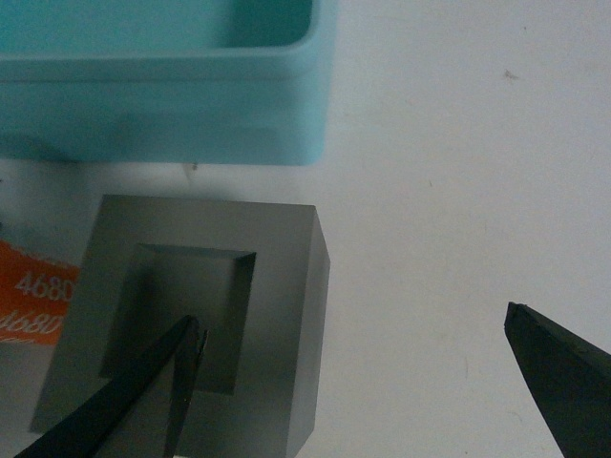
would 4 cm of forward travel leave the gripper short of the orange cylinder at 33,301 Yep
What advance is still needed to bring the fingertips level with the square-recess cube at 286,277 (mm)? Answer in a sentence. In the gripper's forward direction, the gap from the tips to the square-recess cube at 286,277 measures 38 mm.
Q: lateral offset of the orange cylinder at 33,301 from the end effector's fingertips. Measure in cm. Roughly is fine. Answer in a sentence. The side offset from the fingertips to the orange cylinder at 33,301 works out to 14 cm left.
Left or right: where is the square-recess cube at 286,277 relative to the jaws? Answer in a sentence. From the hand's current position, the square-recess cube at 286,277 is to the left.
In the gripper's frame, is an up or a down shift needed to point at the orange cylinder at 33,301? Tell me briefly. You'd move down.
